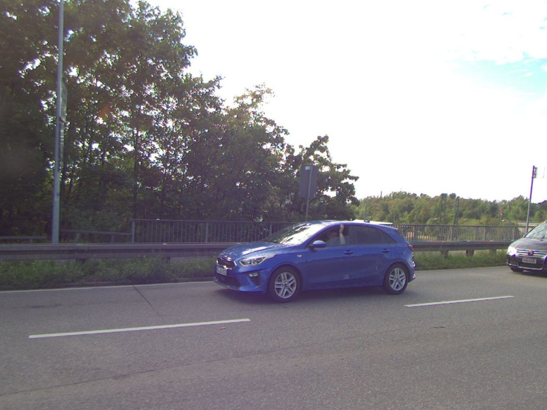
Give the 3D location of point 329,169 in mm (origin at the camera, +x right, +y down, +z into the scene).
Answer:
(2396, -1473, 18269)

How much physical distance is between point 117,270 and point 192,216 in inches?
234

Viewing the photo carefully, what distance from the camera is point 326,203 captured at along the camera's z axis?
64.0 ft

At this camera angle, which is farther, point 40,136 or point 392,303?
point 40,136

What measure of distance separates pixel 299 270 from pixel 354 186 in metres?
13.7

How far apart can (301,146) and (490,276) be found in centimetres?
1085

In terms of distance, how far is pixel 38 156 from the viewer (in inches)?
447

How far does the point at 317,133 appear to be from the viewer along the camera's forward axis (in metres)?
19.9

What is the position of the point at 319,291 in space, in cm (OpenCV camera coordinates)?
(90, 163, 820)

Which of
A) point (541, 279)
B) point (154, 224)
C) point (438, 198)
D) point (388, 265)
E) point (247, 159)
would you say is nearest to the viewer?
point (388, 265)

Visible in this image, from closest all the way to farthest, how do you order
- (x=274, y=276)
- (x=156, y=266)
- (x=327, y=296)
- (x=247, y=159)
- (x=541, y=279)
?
1. (x=274, y=276)
2. (x=327, y=296)
3. (x=156, y=266)
4. (x=541, y=279)
5. (x=247, y=159)

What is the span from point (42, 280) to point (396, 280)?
719 centimetres

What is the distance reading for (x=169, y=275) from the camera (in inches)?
363

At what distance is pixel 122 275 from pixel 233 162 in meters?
6.52

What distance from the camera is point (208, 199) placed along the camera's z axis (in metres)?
14.8

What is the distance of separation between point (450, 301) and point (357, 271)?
66.8 inches

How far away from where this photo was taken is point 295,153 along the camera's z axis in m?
18.4

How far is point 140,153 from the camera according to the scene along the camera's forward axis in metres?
15.2

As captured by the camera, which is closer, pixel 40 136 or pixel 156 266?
pixel 156 266

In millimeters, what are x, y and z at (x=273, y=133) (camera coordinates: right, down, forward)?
(-1, -2494, 15237)

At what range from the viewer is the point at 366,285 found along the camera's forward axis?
9.02 m

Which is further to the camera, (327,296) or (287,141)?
(287,141)

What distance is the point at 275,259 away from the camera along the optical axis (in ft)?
23.9
